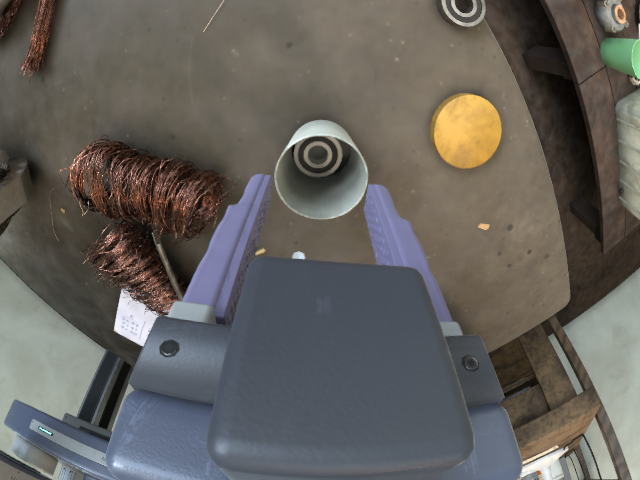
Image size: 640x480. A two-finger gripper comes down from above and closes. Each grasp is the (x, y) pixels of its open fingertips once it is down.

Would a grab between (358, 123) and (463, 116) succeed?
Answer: No

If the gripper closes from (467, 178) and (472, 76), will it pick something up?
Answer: Yes

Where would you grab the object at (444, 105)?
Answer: [[440, 172], [488, 87]]

